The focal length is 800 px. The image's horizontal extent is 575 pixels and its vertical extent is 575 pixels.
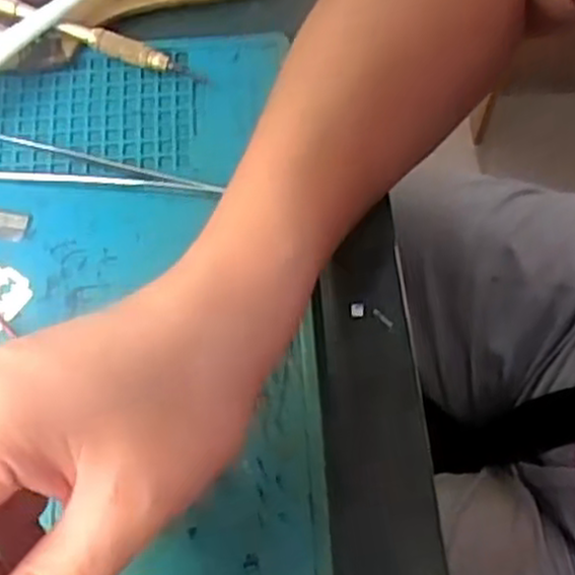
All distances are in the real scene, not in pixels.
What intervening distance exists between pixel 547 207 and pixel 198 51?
333mm

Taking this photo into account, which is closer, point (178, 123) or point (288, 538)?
point (288, 538)

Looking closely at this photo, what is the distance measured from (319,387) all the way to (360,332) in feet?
0.099

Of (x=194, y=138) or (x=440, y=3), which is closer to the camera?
(x=440, y=3)

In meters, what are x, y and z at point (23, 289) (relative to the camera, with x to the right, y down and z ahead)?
(-0.109, 0.001, 0.329)

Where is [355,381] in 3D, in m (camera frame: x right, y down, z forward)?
(0.026, 0.037, 0.312)

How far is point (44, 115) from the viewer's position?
1.197 feet

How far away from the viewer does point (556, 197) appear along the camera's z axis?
2.006 ft

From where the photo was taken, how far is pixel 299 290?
0.794ft

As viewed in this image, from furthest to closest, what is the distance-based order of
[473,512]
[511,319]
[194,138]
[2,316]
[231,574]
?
[511,319]
[473,512]
[194,138]
[2,316]
[231,574]

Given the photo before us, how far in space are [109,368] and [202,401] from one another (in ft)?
0.088

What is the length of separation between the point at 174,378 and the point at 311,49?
149 mm

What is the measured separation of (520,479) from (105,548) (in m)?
0.388

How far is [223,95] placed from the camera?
36.7 centimetres

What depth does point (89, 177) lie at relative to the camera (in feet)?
1.126

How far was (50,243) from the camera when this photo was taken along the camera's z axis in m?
0.337

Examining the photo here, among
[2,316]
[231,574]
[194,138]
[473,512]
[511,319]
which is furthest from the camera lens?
[511,319]

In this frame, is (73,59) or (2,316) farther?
(73,59)

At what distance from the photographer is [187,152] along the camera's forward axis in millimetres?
355

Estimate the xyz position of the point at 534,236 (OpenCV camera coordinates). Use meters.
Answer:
(0.180, -0.037, 0.590)

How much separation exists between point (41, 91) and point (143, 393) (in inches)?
8.50

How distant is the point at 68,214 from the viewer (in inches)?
13.40

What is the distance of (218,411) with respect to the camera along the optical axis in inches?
8.56
